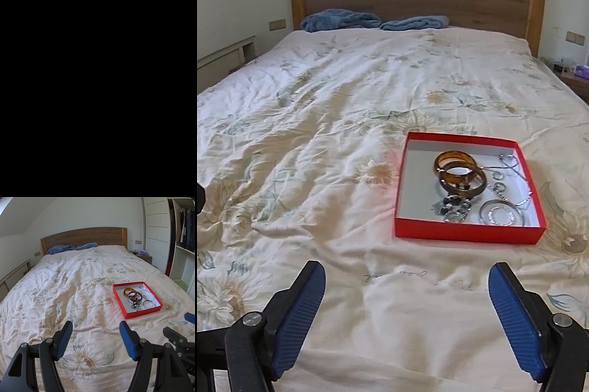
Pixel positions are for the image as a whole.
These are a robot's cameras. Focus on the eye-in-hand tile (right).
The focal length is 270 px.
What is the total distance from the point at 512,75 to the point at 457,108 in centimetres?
51.1

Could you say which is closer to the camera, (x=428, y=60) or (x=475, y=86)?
(x=475, y=86)

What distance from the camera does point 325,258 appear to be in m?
0.32

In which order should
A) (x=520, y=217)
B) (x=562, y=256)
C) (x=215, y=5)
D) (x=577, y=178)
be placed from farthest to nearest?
(x=215, y=5) → (x=577, y=178) → (x=520, y=217) → (x=562, y=256)

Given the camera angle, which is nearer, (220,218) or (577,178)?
(220,218)

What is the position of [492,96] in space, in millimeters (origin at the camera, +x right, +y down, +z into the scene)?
(288, -292, 710)

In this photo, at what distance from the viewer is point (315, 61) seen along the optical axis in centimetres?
108.4

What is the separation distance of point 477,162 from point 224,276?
44.0 centimetres

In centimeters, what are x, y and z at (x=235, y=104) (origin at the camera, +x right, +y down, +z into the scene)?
(-53.8, -30.8, 76.8)

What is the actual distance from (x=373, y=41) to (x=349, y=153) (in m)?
1.06

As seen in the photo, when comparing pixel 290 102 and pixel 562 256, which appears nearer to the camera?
pixel 562 256

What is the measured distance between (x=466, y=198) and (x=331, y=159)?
0.842 ft

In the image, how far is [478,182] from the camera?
1.407 feet

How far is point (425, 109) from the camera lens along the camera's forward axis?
0.62 meters

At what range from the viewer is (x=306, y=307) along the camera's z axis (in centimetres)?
9.2

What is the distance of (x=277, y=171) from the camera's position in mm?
474

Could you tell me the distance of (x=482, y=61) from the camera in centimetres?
106.3

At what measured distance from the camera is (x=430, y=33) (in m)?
1.27

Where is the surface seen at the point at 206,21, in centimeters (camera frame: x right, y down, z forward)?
(-134.0, -122.0, 125.1)

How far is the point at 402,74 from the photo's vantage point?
848 mm

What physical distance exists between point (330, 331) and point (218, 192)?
322mm

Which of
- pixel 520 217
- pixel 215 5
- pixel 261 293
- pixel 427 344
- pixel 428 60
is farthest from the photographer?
pixel 215 5

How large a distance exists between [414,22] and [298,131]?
1212 millimetres
